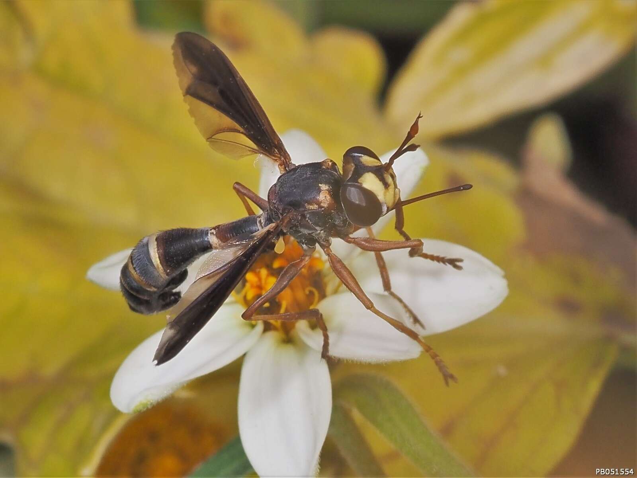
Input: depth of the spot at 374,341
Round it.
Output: around 2 in
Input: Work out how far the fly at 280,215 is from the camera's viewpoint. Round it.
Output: around 2 in
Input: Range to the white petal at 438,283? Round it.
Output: around 2 in
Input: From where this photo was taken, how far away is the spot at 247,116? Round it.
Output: around 2 in
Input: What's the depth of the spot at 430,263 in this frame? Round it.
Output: around 2 in
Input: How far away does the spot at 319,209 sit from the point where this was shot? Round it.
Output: around 2 in
